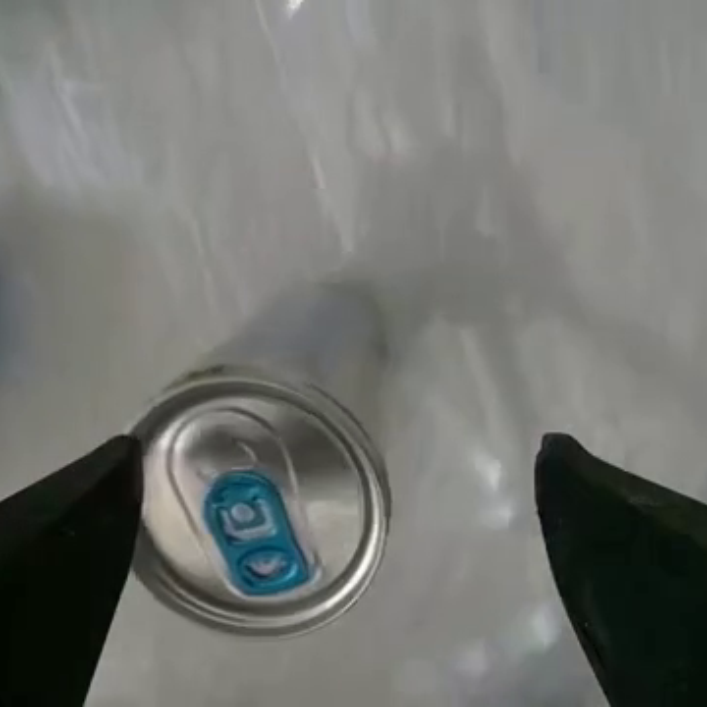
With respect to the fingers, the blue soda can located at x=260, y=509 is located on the left.
